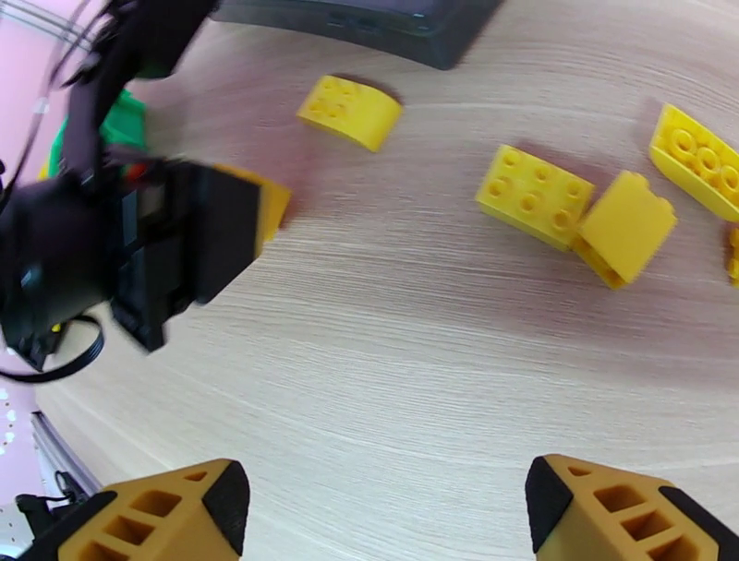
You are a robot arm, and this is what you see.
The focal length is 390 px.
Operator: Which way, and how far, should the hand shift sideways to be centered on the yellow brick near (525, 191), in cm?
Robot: Right 6.2 centimetres.
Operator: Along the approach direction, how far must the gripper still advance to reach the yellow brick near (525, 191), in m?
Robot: Around 0.106 metres.
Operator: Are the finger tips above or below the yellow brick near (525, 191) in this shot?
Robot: Below.
